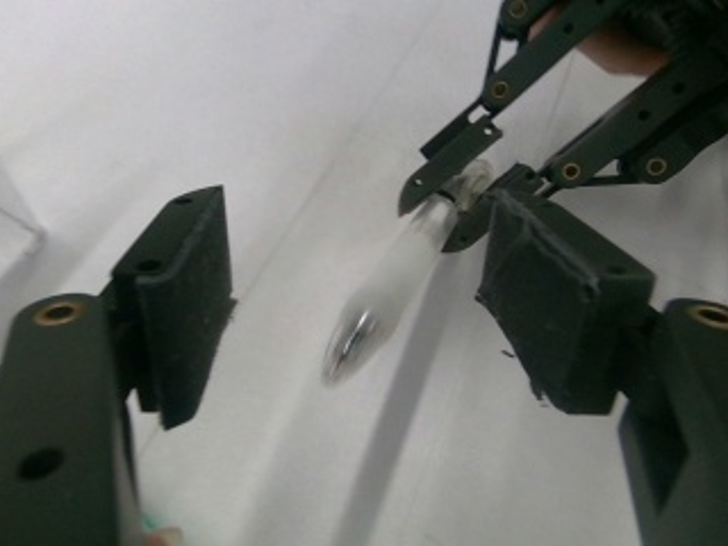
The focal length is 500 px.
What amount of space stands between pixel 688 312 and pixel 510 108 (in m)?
0.239

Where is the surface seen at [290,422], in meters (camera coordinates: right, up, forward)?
(-0.027, -0.055, 0.179)

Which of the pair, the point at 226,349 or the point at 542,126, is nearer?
the point at 226,349

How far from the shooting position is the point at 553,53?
147mm

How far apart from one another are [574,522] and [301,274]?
0.454 feet

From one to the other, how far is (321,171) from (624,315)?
0.181m

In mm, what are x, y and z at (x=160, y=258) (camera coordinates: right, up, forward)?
(-33, 2, 79)

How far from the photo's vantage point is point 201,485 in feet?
0.533

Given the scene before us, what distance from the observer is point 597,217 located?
0.259 metres

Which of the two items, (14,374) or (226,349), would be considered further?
(226,349)

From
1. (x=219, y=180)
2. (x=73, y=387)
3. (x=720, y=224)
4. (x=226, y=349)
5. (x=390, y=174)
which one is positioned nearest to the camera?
(x=73, y=387)

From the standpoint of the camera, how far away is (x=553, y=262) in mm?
88

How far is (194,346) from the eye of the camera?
8.7 cm

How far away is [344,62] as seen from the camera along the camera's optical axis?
286mm

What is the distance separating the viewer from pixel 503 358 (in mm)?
210

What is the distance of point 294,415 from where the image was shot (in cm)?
18.1

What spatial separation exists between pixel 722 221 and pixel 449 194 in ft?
0.620

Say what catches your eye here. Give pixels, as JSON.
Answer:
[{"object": "pen", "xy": [399, 274]}]
